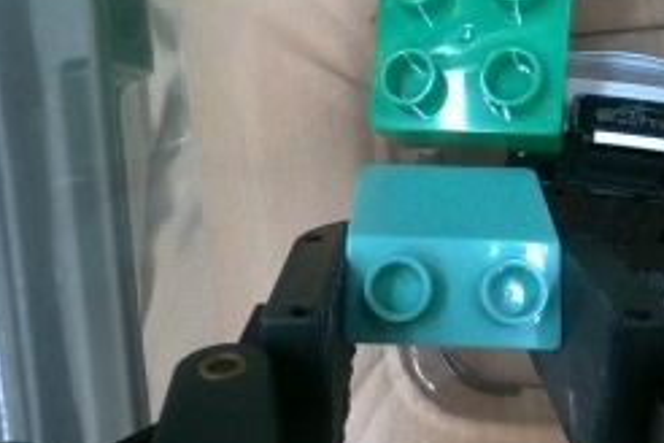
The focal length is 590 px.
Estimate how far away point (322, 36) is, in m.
0.171
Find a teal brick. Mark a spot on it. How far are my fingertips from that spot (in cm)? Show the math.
Where the fingertips would meet: pixel (431, 278), depth ≈ 11.2 cm
Teal brick: pixel (452, 239), depth ≈ 9.1 cm
Ahead = object depth - fingertip depth = 9.1 - 11.2 = -2.1 cm
Right of the fingertips ≈ 0.2 cm
Down from the fingertips ≈ -0.7 cm
Straight-line distance = √(ahead² + right² + down²) = √((-2.1)² + 0.2² + (-0.7)²) = 2.2 cm
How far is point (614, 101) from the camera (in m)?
0.112
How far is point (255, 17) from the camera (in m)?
0.174
